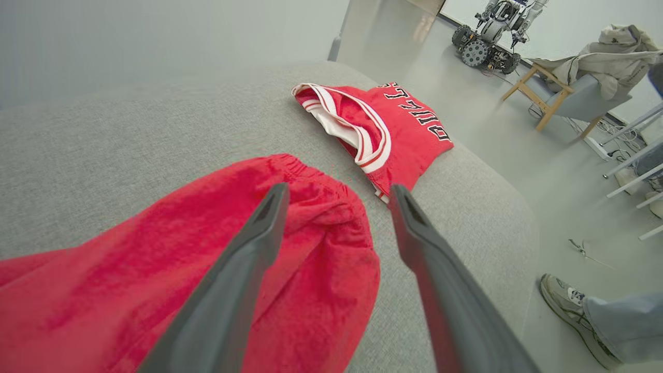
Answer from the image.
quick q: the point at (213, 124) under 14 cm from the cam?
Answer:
no
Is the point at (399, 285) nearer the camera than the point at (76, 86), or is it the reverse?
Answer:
the point at (399, 285)
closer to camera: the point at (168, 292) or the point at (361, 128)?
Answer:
the point at (168, 292)
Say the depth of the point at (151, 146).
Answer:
23.0 cm
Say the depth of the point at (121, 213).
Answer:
17.9 cm
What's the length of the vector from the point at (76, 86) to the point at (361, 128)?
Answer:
59.2 cm
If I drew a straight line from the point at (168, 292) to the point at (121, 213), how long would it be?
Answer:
7.8 cm
